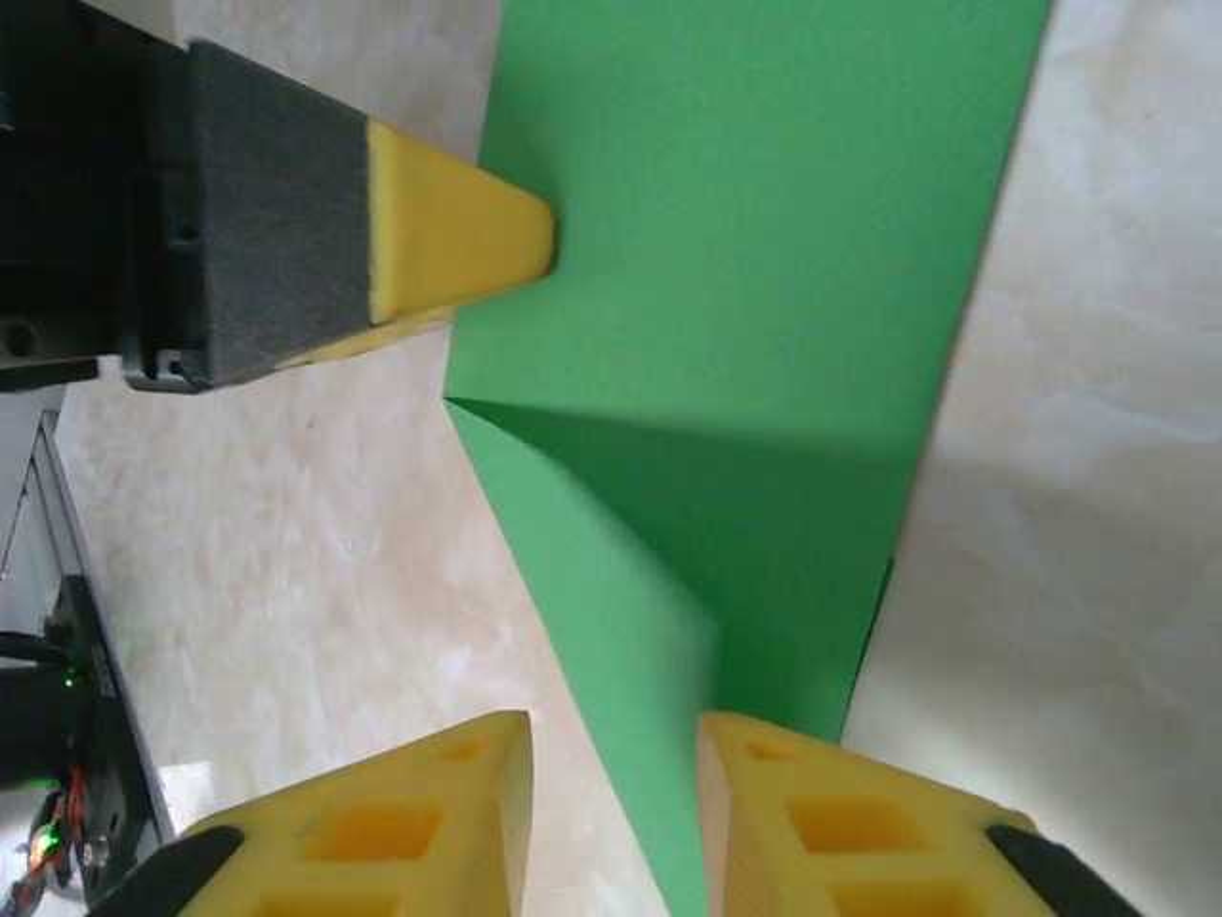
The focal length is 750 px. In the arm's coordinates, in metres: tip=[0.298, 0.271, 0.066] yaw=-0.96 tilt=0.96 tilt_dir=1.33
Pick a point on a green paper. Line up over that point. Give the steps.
Green paper: pixel (694, 411)
Going straight down, the gripper lands at: (819, 715)
Error right in the picture ≈ -0.022 m
Error up in the picture ≈ 0.058 m
Picture right, in the arm's axes = (cos(yaw), sin(yaw)) = (cos(-0.96), sin(-0.96)) = (0.574, -0.819)
Picture up, in the arm's axes = (-sin(yaw), cos(yaw)) = (0.819, 0.574)
Move = error right · picture right + error up · picture up = -0.022 · (0.574, -0.819) + 0.058 · (0.819, 0.574) = (0.035, 0.051) m
Target = tip + move = (0.298, 0.271) + (0.035, 0.051) = (0.333, 0.322) m
Length of the move = √(0.035² + 0.051²) = 0.062 m
Lined up already (within 0.02 m)? 0.062 ≥ 0.02, so no
